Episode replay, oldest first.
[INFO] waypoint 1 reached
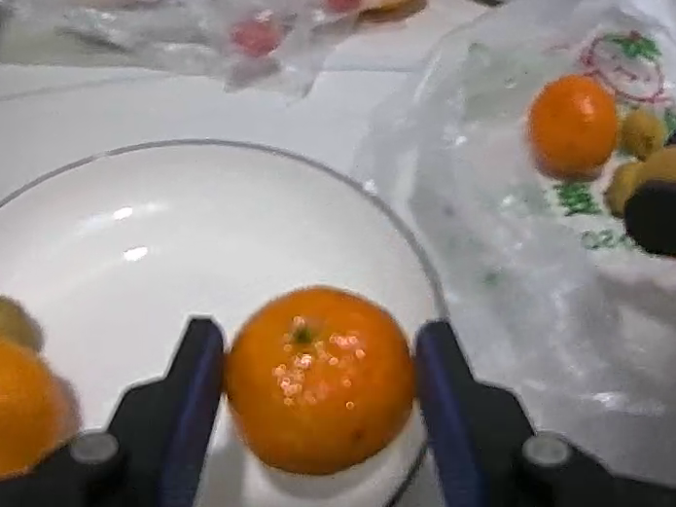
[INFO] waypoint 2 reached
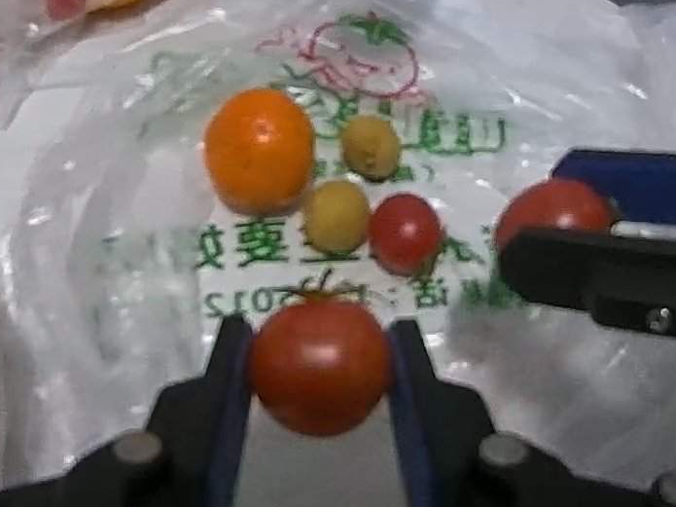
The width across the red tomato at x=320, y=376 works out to 2.7 cm.
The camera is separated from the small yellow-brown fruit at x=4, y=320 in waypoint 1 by 17.0 cm.
